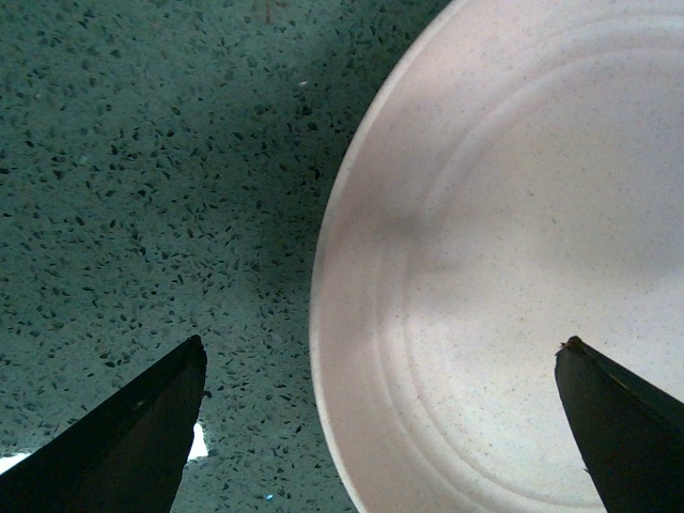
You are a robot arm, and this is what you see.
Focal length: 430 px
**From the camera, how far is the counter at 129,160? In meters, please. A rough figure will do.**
0.12

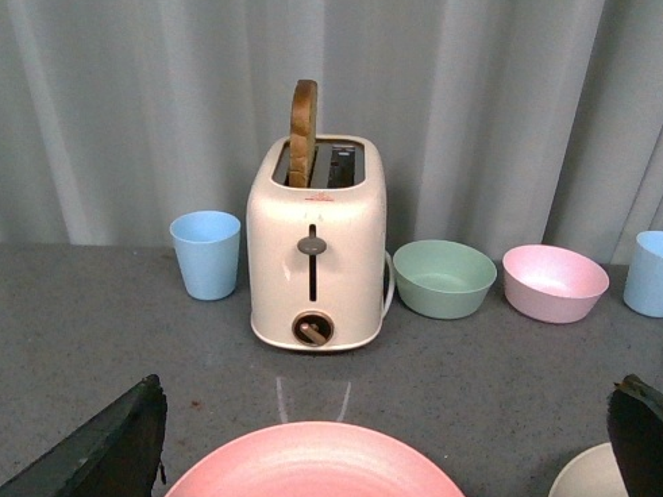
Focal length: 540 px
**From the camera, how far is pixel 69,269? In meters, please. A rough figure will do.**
0.69

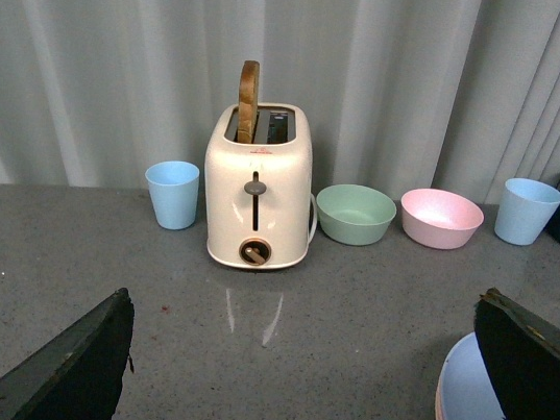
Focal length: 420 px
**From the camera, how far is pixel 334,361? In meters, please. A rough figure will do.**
0.43

